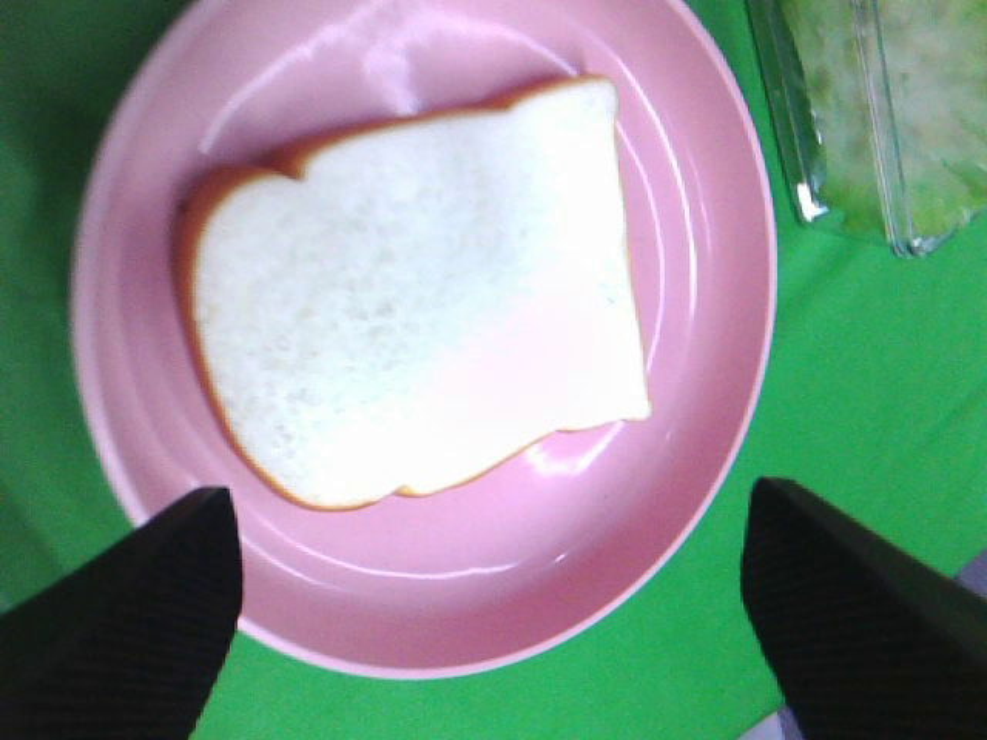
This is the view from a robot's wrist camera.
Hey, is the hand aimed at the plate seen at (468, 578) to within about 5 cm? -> no
